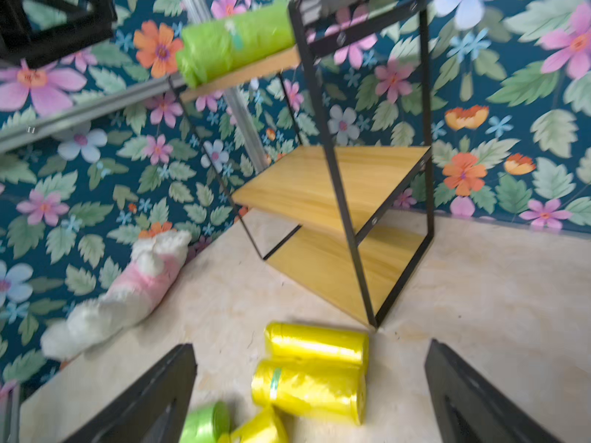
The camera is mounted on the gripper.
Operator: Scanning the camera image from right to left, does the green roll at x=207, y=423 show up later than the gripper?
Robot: yes
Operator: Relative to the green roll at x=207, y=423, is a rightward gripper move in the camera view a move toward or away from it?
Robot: away from
